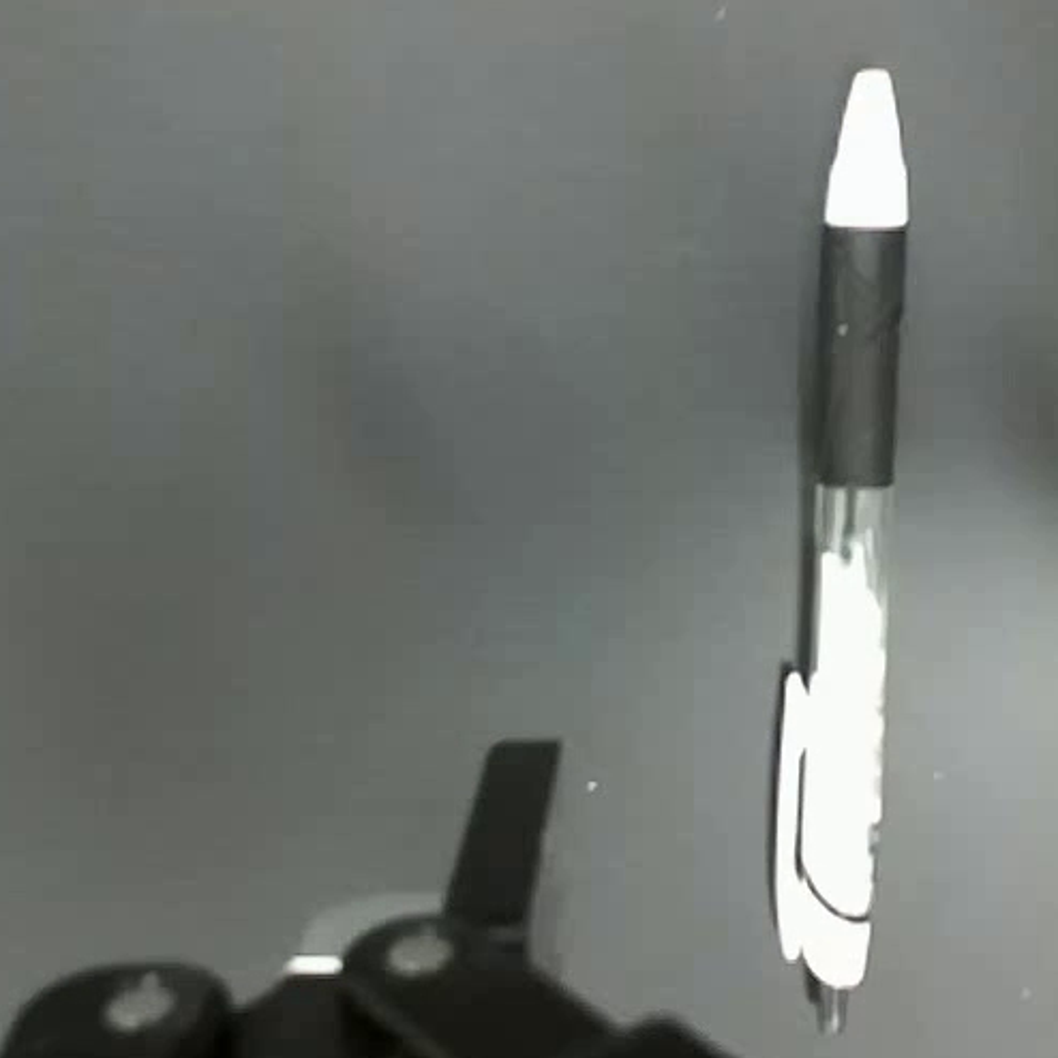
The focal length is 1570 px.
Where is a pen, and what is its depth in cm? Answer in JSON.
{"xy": [832, 692], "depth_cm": 22.9}
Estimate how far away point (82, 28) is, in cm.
20.5
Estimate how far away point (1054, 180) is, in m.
0.213
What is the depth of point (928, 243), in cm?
21.5
